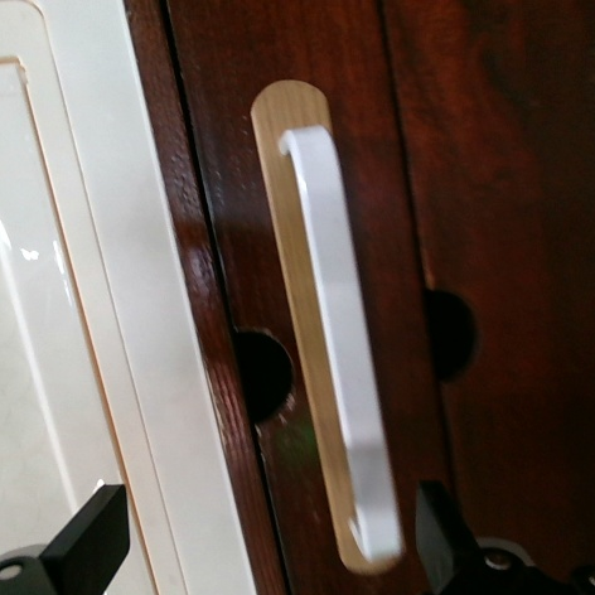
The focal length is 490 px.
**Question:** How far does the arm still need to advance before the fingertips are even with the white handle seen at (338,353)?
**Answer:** 0.4 inches.

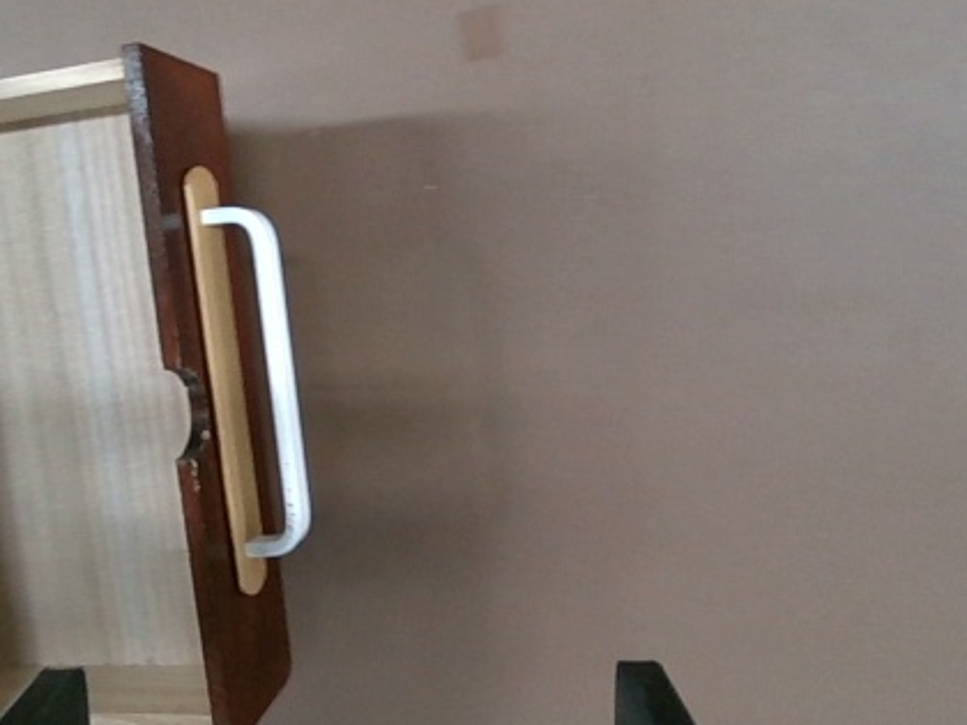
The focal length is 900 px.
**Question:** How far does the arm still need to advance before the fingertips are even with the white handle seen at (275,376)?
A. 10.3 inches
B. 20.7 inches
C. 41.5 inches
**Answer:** A. 10.3 inches

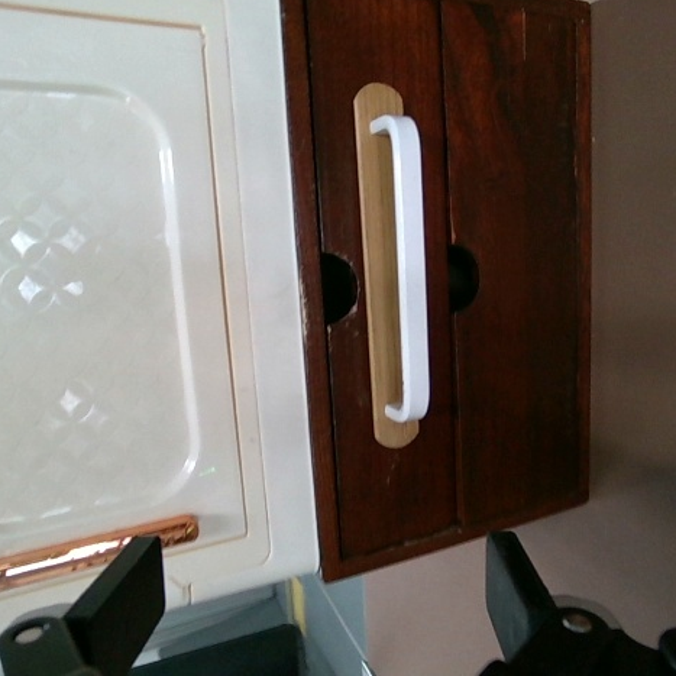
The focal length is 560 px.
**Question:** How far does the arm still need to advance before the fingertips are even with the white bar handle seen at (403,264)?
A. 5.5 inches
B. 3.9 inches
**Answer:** A. 5.5 inches

